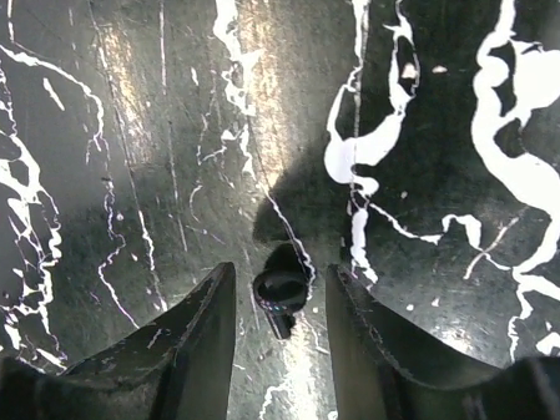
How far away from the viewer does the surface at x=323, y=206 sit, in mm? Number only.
148
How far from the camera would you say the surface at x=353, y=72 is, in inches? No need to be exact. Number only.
5
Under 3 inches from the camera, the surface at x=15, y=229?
No.
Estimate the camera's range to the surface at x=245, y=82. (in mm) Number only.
137
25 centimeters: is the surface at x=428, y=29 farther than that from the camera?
No.
